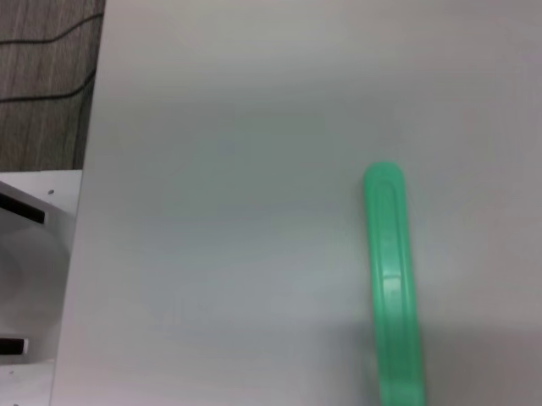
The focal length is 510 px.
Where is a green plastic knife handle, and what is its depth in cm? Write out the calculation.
Position in the image: (392, 282)
Edges: (371, 286), (413, 283)
Size in the image = √((413 - 371)² + (286 - 283)²) = 42 px
Physical size ≈ 1.5 cm
Depth = focal length × physical size / size in the image = 510 × 1.5 / 42 = 18.2 cm
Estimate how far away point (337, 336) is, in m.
0.195
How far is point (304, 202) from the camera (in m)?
0.212
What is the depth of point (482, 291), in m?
0.191
